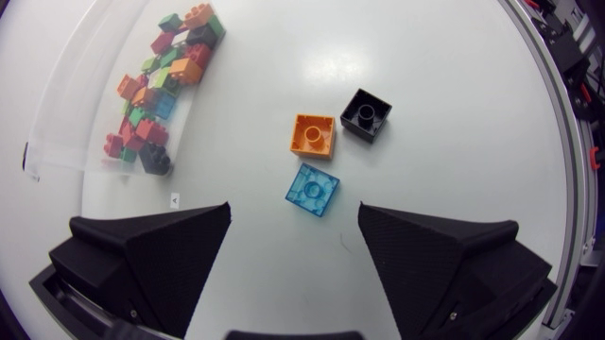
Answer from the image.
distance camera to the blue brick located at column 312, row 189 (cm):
16.1
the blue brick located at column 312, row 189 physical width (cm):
3.2
